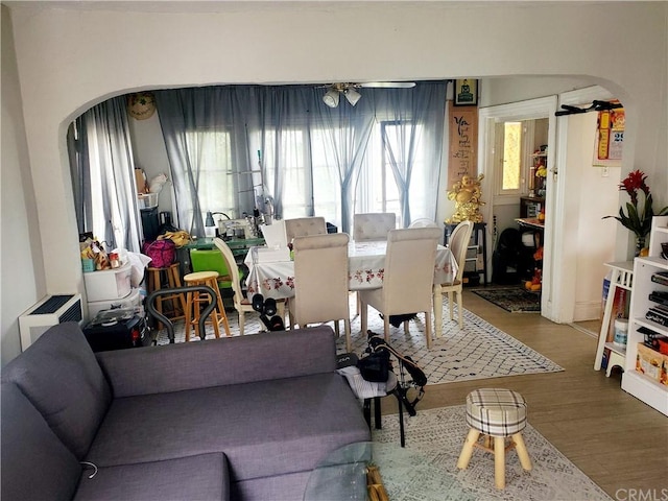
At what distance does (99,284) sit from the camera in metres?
3.28

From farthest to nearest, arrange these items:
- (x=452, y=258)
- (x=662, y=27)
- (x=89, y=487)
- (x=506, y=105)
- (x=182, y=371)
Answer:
(x=506, y=105) > (x=452, y=258) > (x=662, y=27) > (x=182, y=371) > (x=89, y=487)

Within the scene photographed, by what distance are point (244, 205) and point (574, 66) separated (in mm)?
3628

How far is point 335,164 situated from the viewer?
5.90 meters

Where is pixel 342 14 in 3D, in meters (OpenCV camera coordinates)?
(0.05, -1.42, 3.09)

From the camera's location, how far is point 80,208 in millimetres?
3750

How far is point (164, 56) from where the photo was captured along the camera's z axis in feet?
9.73

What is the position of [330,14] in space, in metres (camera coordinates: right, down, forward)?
(-0.02, -1.42, 3.08)

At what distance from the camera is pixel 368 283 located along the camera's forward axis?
165 inches

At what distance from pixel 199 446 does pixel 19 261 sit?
142 cm

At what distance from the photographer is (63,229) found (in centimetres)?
301

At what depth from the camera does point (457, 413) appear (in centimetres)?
307

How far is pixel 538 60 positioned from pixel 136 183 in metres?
3.86

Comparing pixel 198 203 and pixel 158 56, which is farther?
pixel 198 203

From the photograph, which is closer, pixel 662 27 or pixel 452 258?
pixel 662 27

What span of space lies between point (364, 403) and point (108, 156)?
10.1ft

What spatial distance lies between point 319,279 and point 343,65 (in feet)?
5.05

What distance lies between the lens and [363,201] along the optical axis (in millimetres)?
6066

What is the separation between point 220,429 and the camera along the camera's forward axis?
7.21 feet

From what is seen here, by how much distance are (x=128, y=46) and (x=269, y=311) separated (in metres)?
1.72

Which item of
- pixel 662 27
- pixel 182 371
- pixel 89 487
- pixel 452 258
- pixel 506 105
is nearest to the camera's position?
pixel 89 487

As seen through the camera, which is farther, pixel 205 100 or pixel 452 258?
pixel 205 100

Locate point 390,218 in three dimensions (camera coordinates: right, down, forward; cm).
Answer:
(58, -32, 521)
